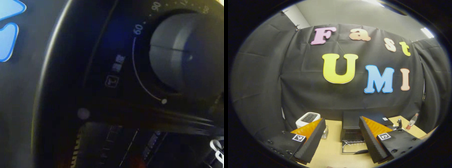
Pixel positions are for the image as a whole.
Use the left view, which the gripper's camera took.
(1) How far does the camera sit from pixel <23, 137>?
Solution: Roughly 0.372 meters from the viewpoint.
(2) Measure pixel <32, 13> to pixel <31, 48>, straight line.
Solution: I'd say 0.101 meters.
(3) whether pixel <32, 13> is farther from the viewer than pixel <18, 159>
True or false?
Solution: False.
(4) camera to pixel <37, 16> distance pls
Solution: Somewhere near 0.315 meters.
(5) Checking: how far is pixel <35, 44> from my camera right now?
Solution: Pixel <35, 44> sits about 0.332 meters away.
